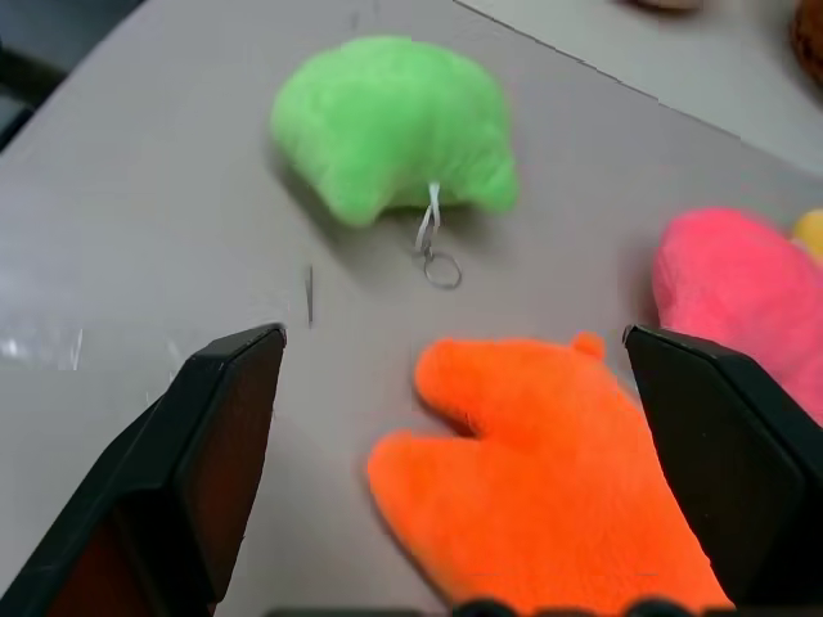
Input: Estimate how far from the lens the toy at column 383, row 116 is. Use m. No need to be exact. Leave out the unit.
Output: 0.19
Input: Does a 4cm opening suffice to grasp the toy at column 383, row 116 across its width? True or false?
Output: false
